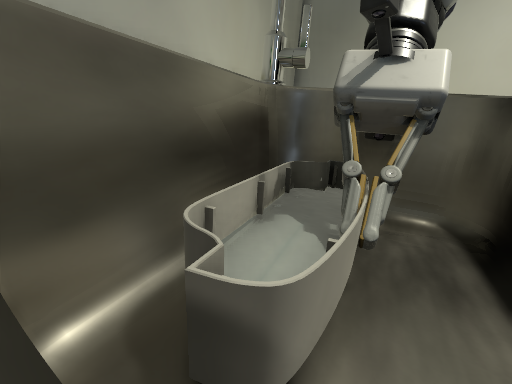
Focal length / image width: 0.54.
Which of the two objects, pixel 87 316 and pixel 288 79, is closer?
pixel 87 316

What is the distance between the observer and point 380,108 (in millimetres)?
268

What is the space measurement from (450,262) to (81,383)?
0.337 meters

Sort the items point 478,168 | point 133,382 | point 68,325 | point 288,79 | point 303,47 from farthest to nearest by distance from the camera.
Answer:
point 288,79 → point 303,47 → point 478,168 → point 68,325 → point 133,382

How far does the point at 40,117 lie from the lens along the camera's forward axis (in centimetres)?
14.8

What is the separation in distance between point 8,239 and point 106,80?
0.106 meters

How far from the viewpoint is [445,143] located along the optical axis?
389 millimetres

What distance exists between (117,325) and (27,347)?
0.196 m

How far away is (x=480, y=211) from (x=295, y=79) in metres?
0.941

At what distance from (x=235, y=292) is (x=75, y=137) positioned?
136mm

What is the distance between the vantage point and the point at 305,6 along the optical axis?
0.430m

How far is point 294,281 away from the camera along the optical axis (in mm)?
103

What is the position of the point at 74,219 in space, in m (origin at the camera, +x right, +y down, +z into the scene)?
(-0.110, 0.017, 0.171)

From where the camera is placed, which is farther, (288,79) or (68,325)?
(288,79)

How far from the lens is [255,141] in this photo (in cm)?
40.9

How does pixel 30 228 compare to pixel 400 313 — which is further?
pixel 400 313

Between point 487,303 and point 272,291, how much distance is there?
0.238m

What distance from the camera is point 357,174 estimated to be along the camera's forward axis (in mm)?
244

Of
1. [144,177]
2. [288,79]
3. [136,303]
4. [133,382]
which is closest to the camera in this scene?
[133,382]

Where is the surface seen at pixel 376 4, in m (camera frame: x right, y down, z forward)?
(0.095, -0.148, 0.224)

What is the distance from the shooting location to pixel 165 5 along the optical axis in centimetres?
46.6

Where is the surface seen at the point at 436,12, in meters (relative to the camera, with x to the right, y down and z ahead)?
(0.193, -0.192, 0.303)

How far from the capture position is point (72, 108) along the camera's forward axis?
162mm
